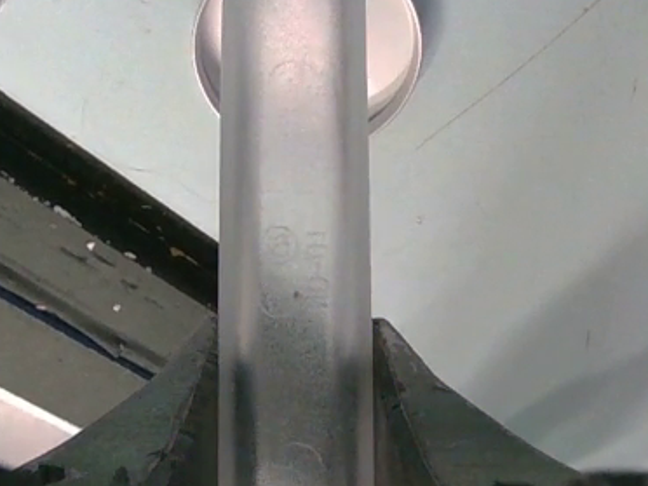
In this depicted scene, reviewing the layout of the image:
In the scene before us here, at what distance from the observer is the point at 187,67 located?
293 millimetres

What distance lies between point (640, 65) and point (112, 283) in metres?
0.250

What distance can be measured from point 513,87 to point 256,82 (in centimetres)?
19.9

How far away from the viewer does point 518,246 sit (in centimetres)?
35.1

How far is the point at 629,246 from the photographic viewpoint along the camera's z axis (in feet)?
1.158

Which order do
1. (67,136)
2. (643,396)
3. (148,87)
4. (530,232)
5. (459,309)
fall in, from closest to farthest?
(148,87), (67,136), (530,232), (459,309), (643,396)

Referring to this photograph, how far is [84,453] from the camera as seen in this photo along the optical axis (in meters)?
0.082

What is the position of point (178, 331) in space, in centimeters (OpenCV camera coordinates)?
(-7.3, 4.5, 37.6)

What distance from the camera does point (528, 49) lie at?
0.293 m

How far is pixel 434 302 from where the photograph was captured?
1.220 ft

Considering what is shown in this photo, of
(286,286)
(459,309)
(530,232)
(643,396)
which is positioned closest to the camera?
(286,286)

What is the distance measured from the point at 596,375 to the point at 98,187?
275mm

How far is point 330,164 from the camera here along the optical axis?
0.404 ft

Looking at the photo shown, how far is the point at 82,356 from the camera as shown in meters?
0.381

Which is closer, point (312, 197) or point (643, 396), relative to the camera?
point (312, 197)

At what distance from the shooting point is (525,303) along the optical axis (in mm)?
373

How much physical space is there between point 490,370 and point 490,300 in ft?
0.164

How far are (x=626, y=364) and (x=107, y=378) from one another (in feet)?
0.899

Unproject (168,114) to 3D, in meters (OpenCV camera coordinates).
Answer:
(-0.064, -0.053, 0.306)

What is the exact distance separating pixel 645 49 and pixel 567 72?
1.19 inches

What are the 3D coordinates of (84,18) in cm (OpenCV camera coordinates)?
(-9.1, -8.5, 28.0)

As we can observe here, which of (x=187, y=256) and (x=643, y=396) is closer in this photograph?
(x=187, y=256)

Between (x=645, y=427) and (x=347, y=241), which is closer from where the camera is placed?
(x=347, y=241)
